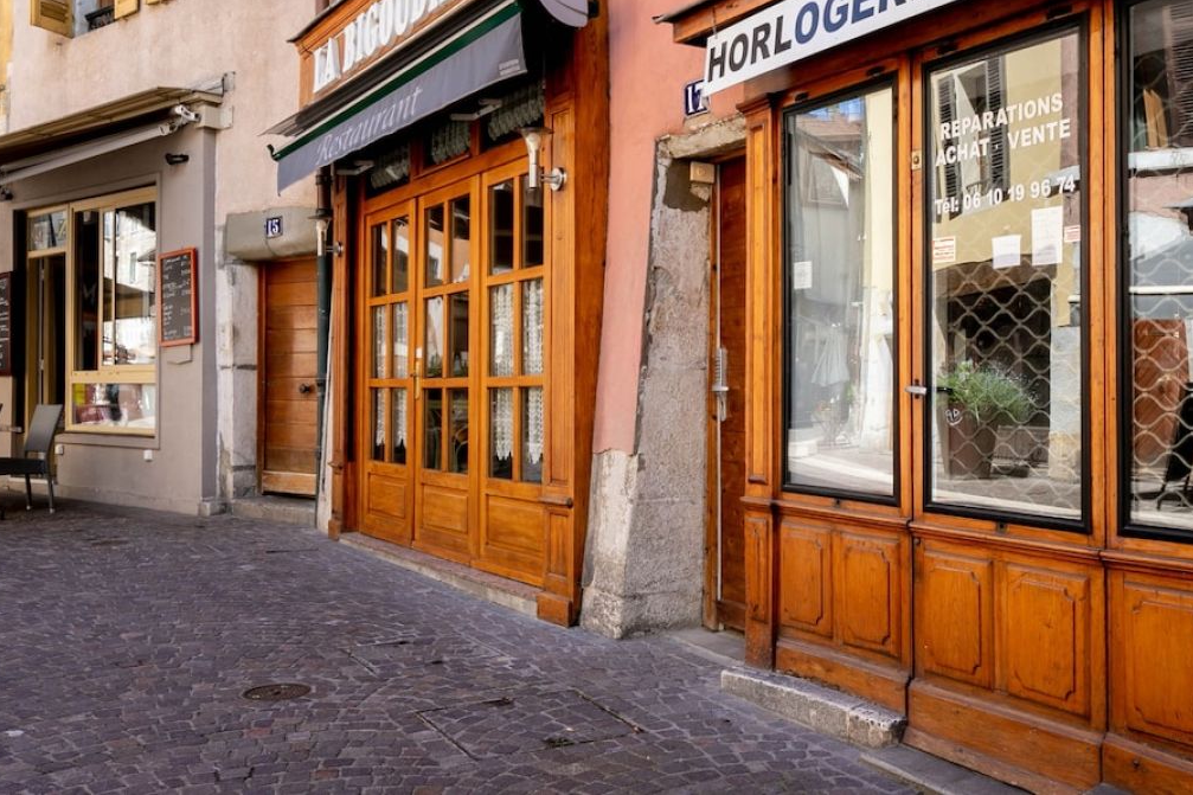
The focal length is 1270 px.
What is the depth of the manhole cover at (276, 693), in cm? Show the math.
Endpoints: (243, 694), (310, 690)
Real size ≈ 27.8 cm
Size in the image = √((310 - 243)² + (694 - 690)²) = 67 px
Distance from the camera = focal length × real size / size in the image = 1270 × 27.8 / 67 = 527.0 cm
